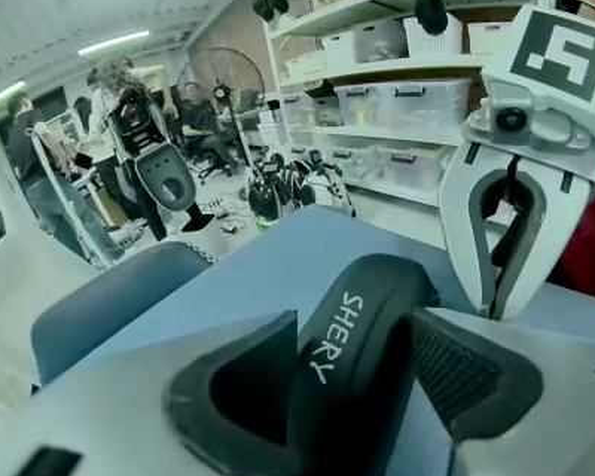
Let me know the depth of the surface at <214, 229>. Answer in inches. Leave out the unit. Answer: 65.4
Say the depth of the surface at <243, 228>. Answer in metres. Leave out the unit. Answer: 1.887
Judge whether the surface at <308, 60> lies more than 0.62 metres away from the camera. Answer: yep
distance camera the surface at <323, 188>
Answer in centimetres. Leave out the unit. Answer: 141.2
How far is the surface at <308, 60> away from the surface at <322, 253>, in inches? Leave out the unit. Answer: 68.3
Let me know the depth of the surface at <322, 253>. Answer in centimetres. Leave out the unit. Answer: 24.4
